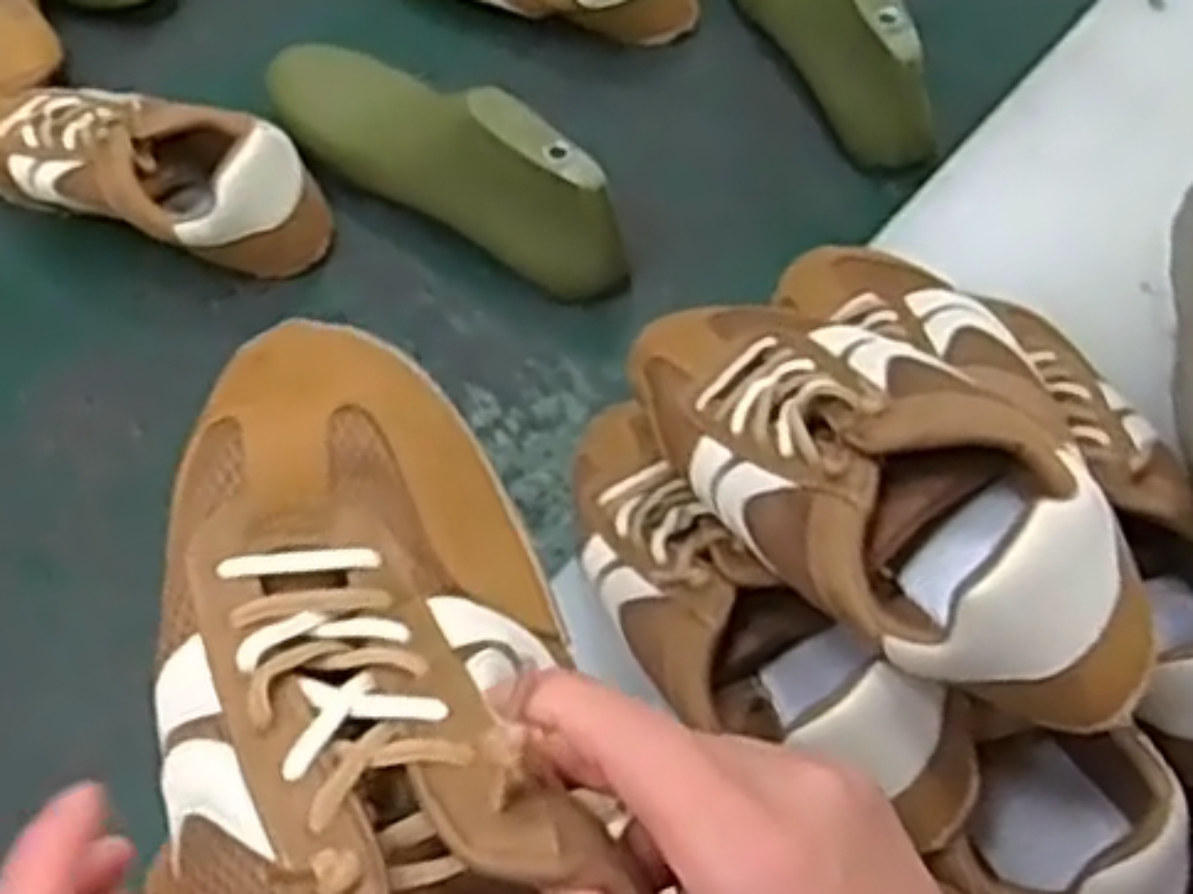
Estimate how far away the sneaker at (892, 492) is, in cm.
54.6
